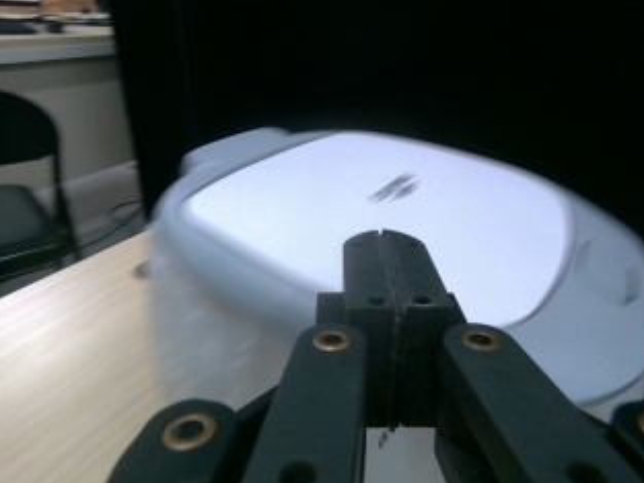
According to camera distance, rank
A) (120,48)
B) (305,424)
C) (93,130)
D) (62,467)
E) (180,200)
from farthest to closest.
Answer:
(93,130)
(120,48)
(62,467)
(180,200)
(305,424)

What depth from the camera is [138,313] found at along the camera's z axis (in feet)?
1.639

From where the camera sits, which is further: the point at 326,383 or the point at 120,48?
the point at 120,48

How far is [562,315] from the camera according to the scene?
0.167 metres

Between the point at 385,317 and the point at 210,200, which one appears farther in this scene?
the point at 210,200

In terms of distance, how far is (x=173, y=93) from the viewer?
5.422 ft

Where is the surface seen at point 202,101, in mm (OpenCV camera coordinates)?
(-461, -544, 1749)

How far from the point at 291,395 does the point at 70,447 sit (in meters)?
0.386

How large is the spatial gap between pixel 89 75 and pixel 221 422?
1995 mm

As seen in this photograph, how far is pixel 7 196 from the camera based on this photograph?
1.244 metres

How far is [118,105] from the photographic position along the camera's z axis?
1.884 metres

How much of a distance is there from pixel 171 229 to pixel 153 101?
1.610m

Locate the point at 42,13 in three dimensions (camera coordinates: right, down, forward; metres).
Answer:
(-1.138, -0.932, 1.847)

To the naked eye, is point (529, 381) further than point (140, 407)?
No

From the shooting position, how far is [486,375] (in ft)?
0.207

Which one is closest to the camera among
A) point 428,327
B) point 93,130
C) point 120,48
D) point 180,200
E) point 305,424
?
point 305,424

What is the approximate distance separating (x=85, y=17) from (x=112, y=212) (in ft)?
2.809

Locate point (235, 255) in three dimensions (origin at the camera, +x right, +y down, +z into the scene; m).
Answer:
(-0.032, 0.005, 0.170)

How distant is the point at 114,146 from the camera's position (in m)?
1.951

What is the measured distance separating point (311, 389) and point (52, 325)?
50.2 centimetres

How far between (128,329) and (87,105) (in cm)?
160.9

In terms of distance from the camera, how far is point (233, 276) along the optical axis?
6.45 inches

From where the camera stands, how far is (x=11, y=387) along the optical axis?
0.405m
